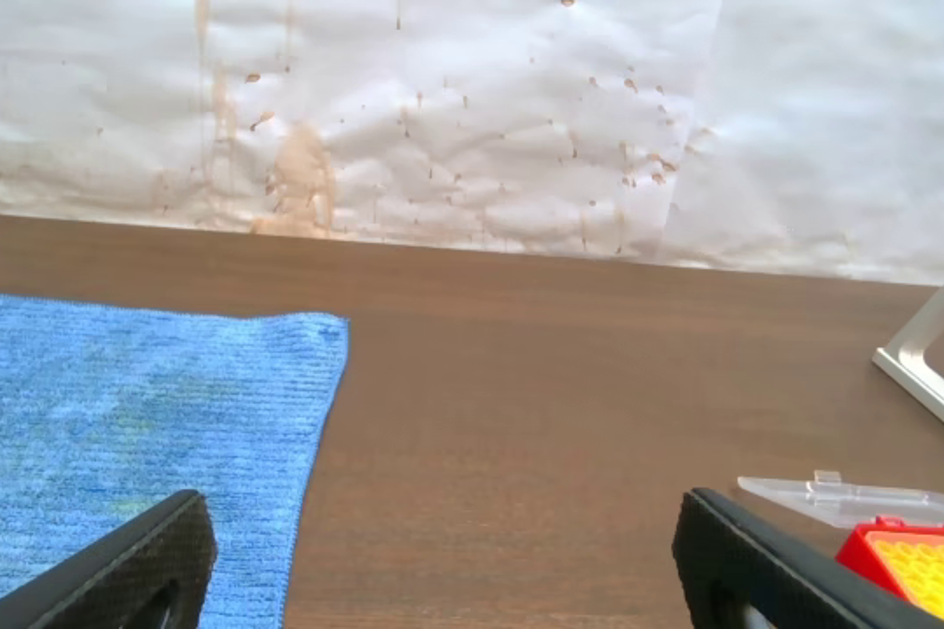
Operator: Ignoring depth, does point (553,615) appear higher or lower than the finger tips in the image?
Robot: Lower.
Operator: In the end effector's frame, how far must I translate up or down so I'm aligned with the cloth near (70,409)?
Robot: Down: 13.3 centimeters.
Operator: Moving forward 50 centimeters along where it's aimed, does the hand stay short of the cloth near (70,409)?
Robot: No.
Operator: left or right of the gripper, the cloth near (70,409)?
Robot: Left.
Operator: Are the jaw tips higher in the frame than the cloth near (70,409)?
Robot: No.
